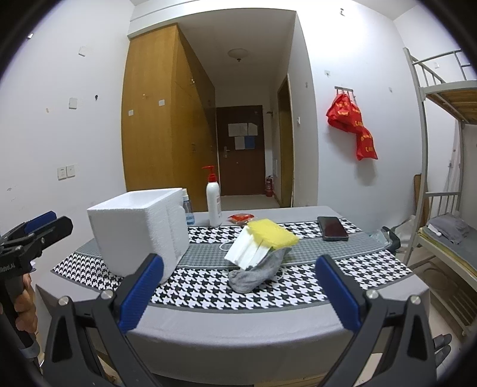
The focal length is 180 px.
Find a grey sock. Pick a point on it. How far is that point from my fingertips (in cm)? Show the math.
Where the fingertips would meet: at (240, 253), depth ~ 12.9 cm
Grey sock: at (242, 281), depth ~ 30.8 cm
Forward = object depth - fingertip depth = 30.8 - 12.9 = 17.9 cm
Right of the fingertips ~ 0.5 cm
Down from the fingertips ~ 10.5 cm
Distance = sqrt(forward**2 + right**2 + down**2) = sqrt(17.9**2 + 0.5**2 + 10.5**2) = 20.8 cm
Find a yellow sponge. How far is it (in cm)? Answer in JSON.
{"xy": [275, 237], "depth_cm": 38.2}
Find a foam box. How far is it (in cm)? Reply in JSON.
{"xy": [133, 225], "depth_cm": 28.6}
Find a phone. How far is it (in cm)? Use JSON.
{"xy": [333, 231], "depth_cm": 48.1}
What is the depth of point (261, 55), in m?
2.130
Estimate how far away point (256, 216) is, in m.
0.680
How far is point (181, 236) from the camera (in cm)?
42.2
